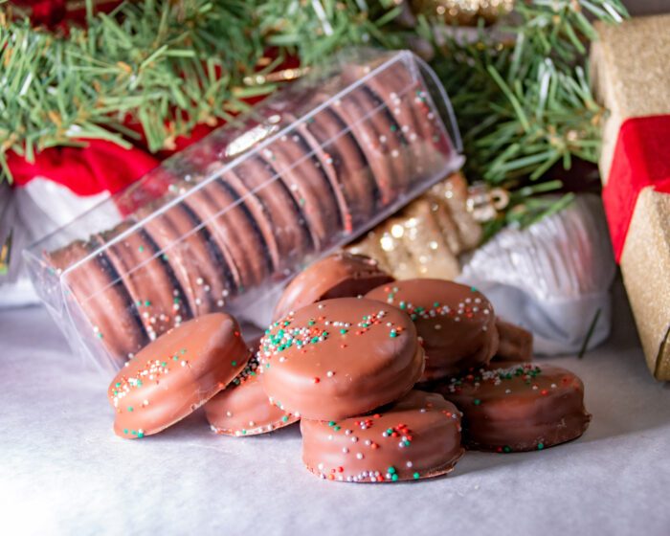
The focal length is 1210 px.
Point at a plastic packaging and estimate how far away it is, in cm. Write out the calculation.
Position in the image: (250, 207)
Opposite edges: (55, 318), (441, 92)
Span in the image = √((441 - 55)² + (318 - 92)²) = 447 px
Real span ≈ 17.0 cm
Distance = focal length × real span / span in the image = 1210 × 17.0 / 447 = 46.0 cm
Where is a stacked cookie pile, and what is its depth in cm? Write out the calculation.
Position in the image: (358, 376)
Opposite edges: (124, 368), (580, 384)
Span in the image = √((580 - 124)² + (384 - 368)²) = 456 px
Real span ≈ 14.3 cm
Distance = focal length × real span / span in the image = 1210 × 14.3 / 456 = 37.9 cm
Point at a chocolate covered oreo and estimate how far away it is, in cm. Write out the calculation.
Position in the image: (339, 359)
Opposite edges: (262, 368), (419, 346)
Span in the image = √((419 - 262)² + (368 - 346)²) = 159 px
Real span ≈ 4.8 cm
Distance = focal length × real span / span in the image = 1210 × 4.8 / 159 = 36.5 cm
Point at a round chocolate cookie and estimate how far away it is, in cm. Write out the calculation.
Position in the image: (387, 442)
Opposite edges: (302, 456), (459, 431)
Span in the image = √((459 - 302)² + (456 - 431)²) = 159 px
Real span ≈ 4.7 cm
Distance = focal length × real span / span in the image = 1210 × 4.7 / 159 = 35.8 cm
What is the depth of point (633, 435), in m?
0.38
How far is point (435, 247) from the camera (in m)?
0.48
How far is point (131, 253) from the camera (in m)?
0.44
